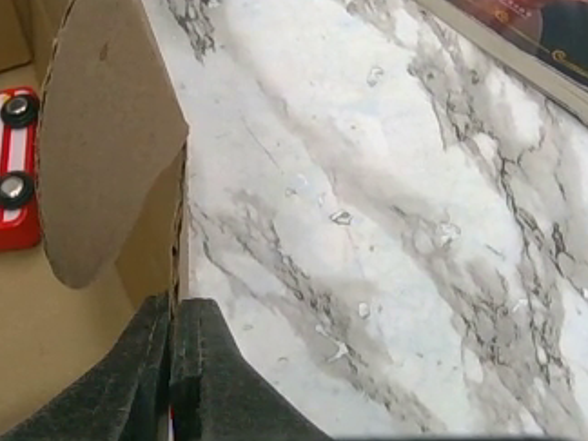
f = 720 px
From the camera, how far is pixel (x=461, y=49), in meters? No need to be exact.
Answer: 0.36
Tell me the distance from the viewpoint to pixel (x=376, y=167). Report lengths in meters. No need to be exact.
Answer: 0.32
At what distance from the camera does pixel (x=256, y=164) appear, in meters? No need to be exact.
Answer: 0.32
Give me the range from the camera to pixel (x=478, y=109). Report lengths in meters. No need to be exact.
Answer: 0.35
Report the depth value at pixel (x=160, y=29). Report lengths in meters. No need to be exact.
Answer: 0.34
